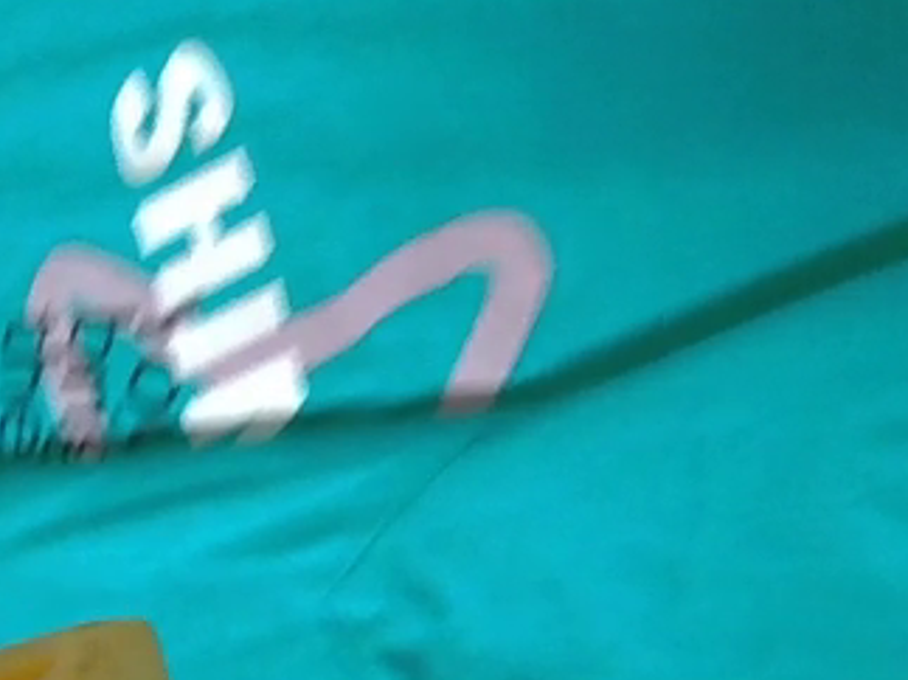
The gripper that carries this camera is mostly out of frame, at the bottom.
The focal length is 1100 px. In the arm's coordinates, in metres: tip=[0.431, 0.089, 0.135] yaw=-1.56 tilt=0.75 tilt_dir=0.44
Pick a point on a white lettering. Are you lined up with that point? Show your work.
White lettering: at (195, 212)
Going straight down, the gripper lands at: (778, 580)
Offset right in the image ≈ -0.132 m
Offset up in the image ≈ 0.083 m
Image right, in the arm's axes = (cos(yaw), sin(yaw)) = (cos(-1.56), sin(-1.56)) = (0.011, -1.000)
Image up, in the arm's axes = (-sin(yaw), cos(yaw)) = (1.000, 0.011)
Move = offset right * image right + offset up * image up = -0.132 * (0.011, -1.000) + 0.083 * (1.000, 0.011) = (0.082, 0.133) m
Target = tip + move = (0.431, 0.089) + (0.082, 0.133) = (0.513, 0.222) m
Length of the move = sqrt(0.082^2 + 0.133^2) = 0.156 m
Lined up (within 0.02 m)? 0.156 >= 0.02, so no
